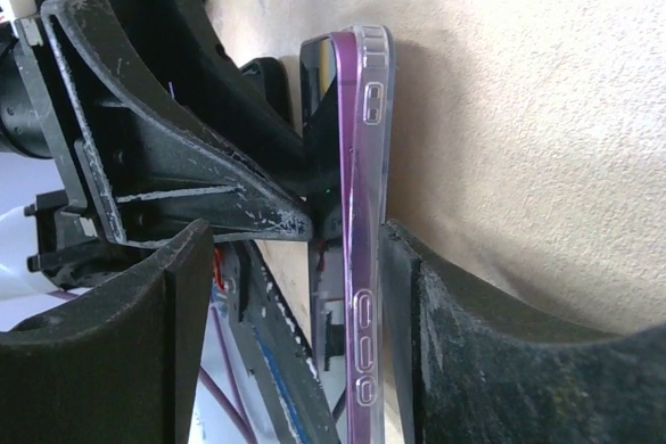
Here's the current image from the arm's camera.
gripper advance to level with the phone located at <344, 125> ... 2.4cm
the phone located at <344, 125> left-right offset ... 1.5cm to the right
